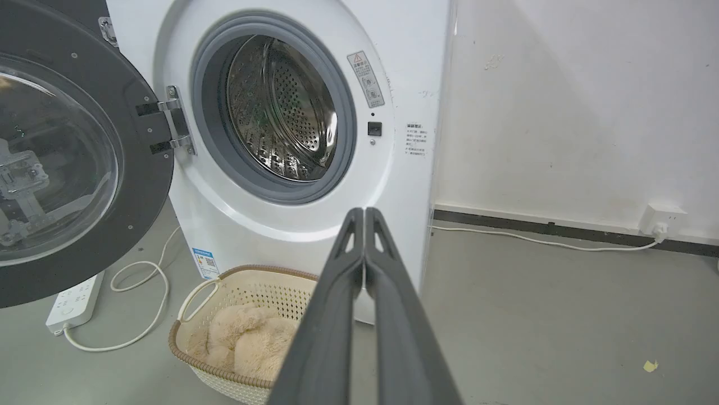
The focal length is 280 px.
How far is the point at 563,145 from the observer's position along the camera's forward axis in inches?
31.54

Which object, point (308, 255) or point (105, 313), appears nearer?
point (308, 255)

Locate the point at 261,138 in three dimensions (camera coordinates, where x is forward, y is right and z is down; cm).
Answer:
(70.7, -24.9, -15.8)

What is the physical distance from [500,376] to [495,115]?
682 millimetres

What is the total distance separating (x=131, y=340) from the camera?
63.5cm

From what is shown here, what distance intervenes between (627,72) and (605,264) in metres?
0.54

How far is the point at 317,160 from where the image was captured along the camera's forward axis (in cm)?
91.6

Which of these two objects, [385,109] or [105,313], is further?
[105,313]

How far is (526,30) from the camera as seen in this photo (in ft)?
2.32

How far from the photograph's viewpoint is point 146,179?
515 mm

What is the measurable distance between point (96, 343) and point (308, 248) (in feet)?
1.93

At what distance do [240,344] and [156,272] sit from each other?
1.736 ft

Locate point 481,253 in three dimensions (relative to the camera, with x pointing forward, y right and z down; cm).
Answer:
(88.2, 39.4, 17.3)

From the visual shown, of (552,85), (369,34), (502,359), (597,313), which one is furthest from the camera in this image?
(552,85)

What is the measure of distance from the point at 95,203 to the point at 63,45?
24.9cm

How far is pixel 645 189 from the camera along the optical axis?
78.8 centimetres

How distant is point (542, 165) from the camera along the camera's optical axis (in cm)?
84.0

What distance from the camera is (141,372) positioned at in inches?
22.46

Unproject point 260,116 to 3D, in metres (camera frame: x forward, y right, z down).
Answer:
(0.696, -0.247, -0.210)

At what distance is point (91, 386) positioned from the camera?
543 mm

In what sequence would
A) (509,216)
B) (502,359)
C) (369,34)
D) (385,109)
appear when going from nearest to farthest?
(369,34)
(385,109)
(502,359)
(509,216)

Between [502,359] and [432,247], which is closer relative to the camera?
[502,359]

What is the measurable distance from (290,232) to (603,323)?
2.529ft
